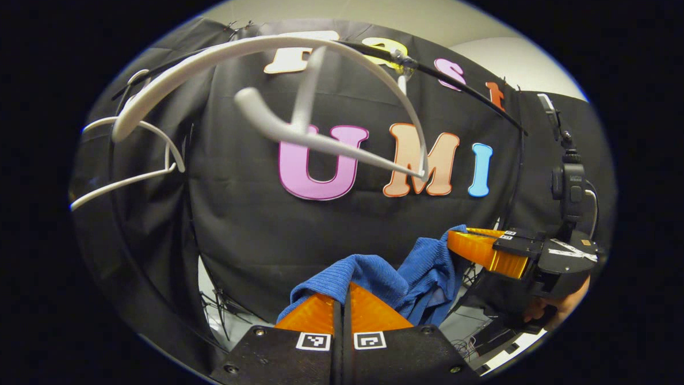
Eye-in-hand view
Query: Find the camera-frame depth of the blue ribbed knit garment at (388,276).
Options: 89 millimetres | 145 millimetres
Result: 145 millimetres
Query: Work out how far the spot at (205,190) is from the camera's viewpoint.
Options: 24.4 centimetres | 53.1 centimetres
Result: 53.1 centimetres
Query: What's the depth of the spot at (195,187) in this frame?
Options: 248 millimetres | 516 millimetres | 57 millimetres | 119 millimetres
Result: 516 millimetres
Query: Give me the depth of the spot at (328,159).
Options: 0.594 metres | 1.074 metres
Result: 0.594 metres
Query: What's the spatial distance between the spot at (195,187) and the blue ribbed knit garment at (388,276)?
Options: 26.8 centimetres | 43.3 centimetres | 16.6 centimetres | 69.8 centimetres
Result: 69.8 centimetres
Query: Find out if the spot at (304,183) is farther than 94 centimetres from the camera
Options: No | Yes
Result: No
